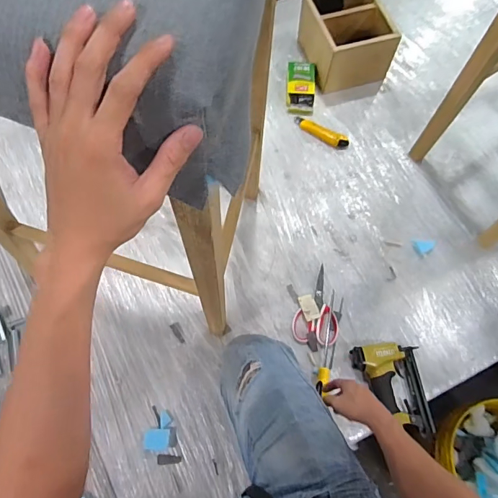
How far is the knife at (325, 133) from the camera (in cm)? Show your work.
Edges: (294, 120), (349, 144)
Physical size across the line of sight ~ 16.0 cm
Size in pixels = sqrt((349 - 294)**2 + (144 - 120)**2) = 60 px
Focal length ~ 420 px
Depth = focal length * physical size / size in pixels = 420 * 16.0 / 60 = 112.0 cm
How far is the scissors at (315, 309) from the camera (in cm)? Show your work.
Edges: (324, 266), (309, 349)
Physical size across the line of sight ~ 19.1 cm
Size in pixels = sqrt((324 - 309)**2 + (349 - 266)**2) = 84 px
Depth = focal length * physical size / size in pixels = 420 * 19.1 / 84 = 95.5 cm
